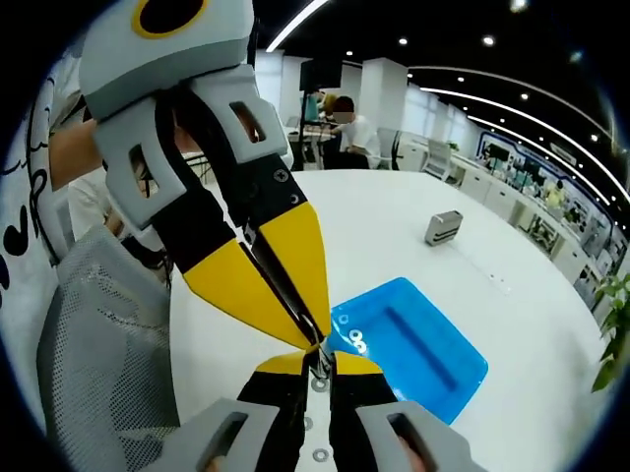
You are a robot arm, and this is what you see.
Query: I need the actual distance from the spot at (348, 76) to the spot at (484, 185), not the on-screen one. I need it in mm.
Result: Around 3667 millimetres.
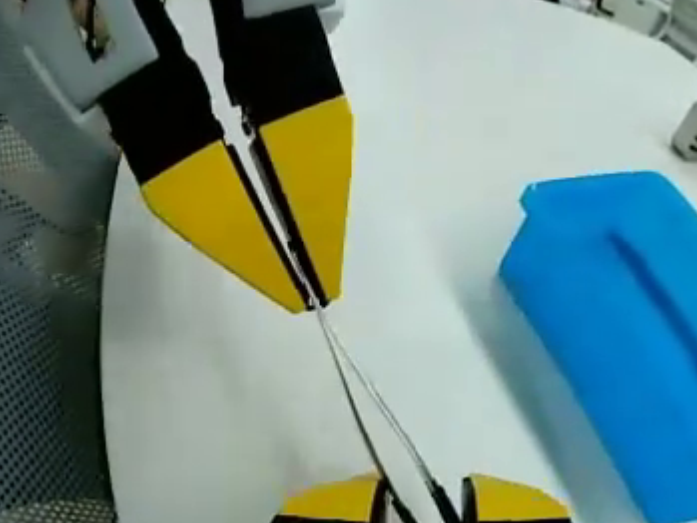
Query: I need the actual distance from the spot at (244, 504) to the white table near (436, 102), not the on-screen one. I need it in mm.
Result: Around 301 millimetres.
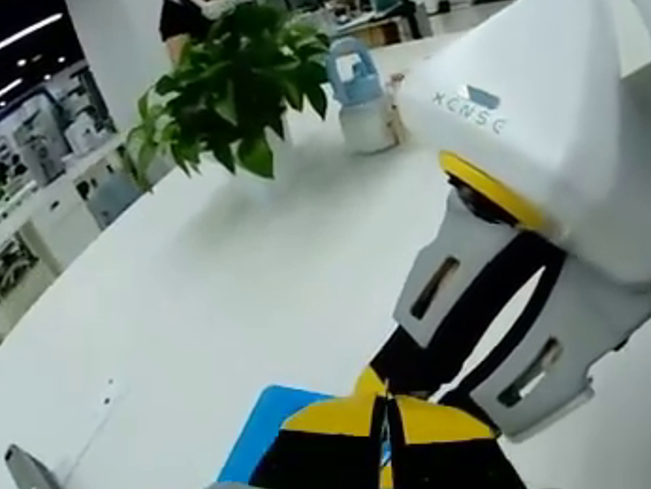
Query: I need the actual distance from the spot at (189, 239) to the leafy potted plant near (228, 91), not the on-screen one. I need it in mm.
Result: Around 300 millimetres.
